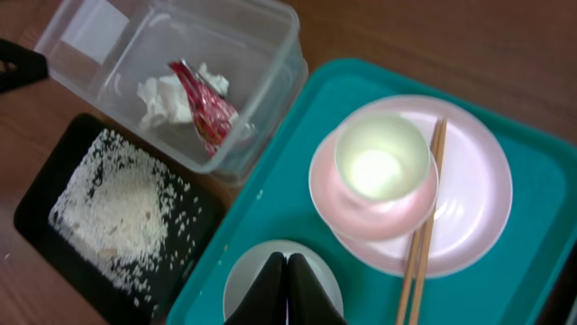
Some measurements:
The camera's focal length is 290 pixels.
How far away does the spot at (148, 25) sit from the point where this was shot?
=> around 0.469 m
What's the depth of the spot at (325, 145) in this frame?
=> around 0.301 m
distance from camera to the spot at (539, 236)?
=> around 0.277 m
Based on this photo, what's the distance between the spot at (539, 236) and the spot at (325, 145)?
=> around 0.221 m
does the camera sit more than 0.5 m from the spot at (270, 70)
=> no
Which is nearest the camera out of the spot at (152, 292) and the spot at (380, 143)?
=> the spot at (380, 143)
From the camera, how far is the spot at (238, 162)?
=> around 0.369 m
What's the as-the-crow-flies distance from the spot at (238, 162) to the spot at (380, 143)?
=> around 0.183 m
